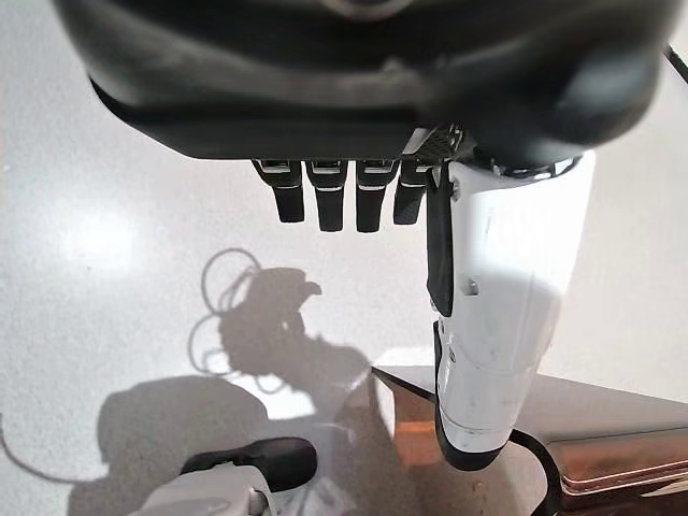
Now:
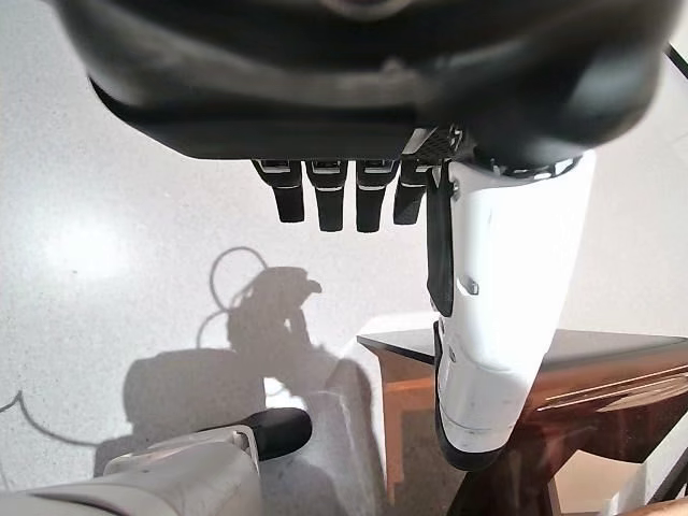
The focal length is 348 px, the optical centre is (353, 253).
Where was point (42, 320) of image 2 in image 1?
[49, 316]
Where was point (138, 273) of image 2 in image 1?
[153, 276]
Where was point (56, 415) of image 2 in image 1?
[49, 420]
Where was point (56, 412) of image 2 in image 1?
[50, 416]
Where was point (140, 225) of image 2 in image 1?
[162, 226]
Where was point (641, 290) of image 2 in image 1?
[675, 348]
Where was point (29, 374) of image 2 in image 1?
[27, 372]
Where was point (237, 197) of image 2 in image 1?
[263, 207]
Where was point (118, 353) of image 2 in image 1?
[123, 359]
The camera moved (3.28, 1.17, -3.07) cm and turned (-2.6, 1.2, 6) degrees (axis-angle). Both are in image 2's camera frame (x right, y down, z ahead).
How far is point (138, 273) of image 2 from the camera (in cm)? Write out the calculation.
Match in image 1: (153, 276)
Lens distortion: small
Without the rotation = (153, 276) rotated by (2.6, -1.2, -6) degrees = (147, 282)
Shift in x = 147 − 138 = 9 px, too small to triangulate
Depth ≈ 56.9 cm
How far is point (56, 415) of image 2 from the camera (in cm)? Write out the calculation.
Match in image 1: (49, 420)
Lens distortion: small
Without the rotation = (49, 420) rotated by (2.6, -1.2, -6) degrees = (61, 435)
Shift in y = 435 − 415 = 20 px
Pixels from centre = 435 − 253 = 182 px
Depth = (focal length × move down − pixels from centre × move ahead) ÷ shift = (348 × 1.17 − 182 × (-3.07)) ÷ 20 = (407.16 − (-558.74)) ÷ 20 = 965.9 ÷ 20 = 48.3 cm
